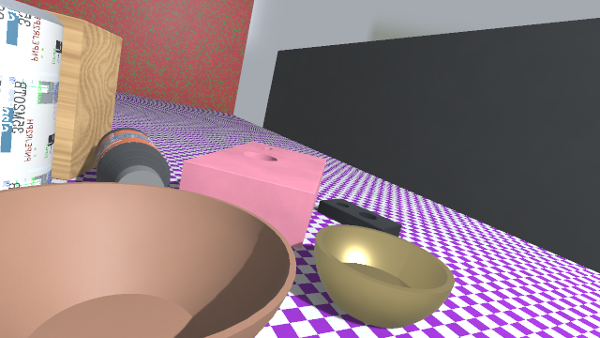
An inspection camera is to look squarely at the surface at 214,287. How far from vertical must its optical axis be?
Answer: 51°.
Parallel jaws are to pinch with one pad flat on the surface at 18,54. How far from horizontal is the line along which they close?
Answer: 0°.
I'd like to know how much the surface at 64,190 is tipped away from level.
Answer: 75°.
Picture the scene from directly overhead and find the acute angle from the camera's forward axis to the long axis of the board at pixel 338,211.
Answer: 48°.
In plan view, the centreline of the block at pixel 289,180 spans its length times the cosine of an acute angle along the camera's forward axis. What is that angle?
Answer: 5°.
